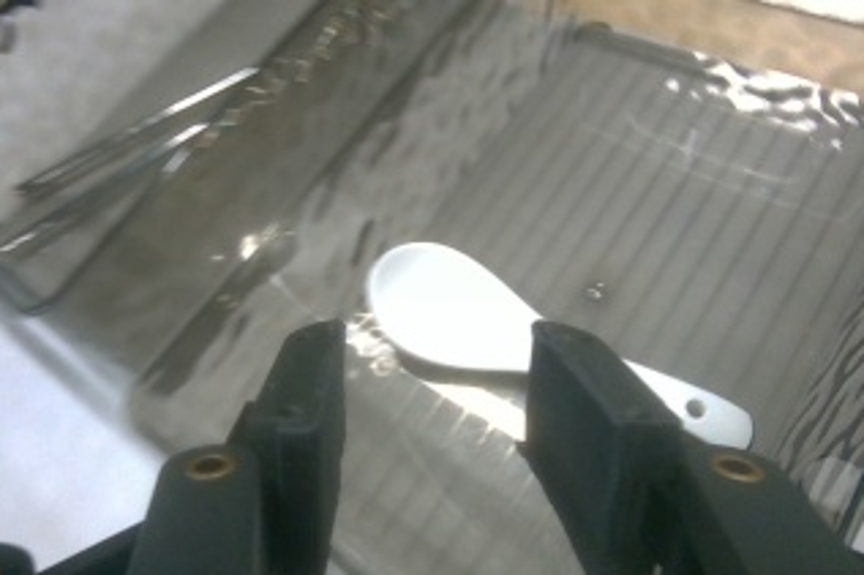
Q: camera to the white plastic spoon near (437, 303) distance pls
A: about 21.2cm
